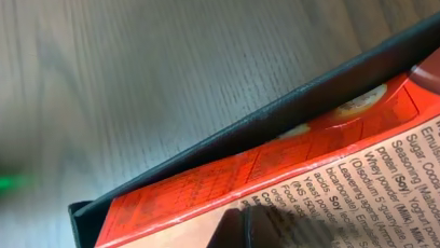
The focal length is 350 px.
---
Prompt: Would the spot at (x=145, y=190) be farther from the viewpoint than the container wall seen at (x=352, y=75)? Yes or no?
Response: yes

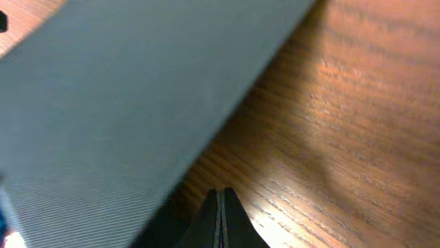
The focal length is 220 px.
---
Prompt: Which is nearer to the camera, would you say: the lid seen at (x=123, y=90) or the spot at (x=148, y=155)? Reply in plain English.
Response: Should be the spot at (x=148, y=155).

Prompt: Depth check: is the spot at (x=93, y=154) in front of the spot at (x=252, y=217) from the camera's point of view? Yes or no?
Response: yes

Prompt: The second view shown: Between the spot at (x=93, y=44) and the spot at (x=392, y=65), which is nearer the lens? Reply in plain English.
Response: The spot at (x=392, y=65) is closer to the camera.

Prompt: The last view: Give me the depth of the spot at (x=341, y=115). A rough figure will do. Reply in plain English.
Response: It's 0.11 m away.

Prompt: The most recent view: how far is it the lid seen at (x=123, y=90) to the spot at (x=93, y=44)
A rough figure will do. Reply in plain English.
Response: Roughly 0.06 m in a straight line.

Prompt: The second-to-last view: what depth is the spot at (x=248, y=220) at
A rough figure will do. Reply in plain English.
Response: Maybe 0.08 m.

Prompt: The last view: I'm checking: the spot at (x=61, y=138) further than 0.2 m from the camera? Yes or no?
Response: no

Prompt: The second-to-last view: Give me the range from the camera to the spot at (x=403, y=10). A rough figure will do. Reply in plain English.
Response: Around 0.16 m.

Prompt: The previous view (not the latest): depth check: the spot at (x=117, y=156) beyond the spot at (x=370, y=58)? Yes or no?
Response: yes

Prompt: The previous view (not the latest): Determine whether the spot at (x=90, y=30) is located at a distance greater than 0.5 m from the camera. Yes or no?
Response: no

